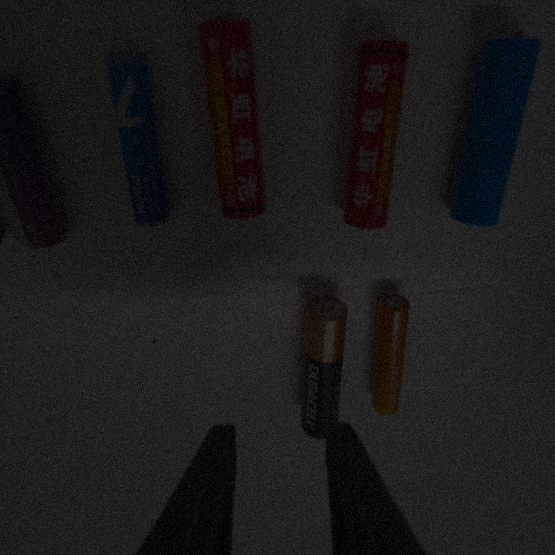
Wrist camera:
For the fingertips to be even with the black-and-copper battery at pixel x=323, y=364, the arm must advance 0.028 meters.
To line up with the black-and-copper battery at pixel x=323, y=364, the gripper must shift right.
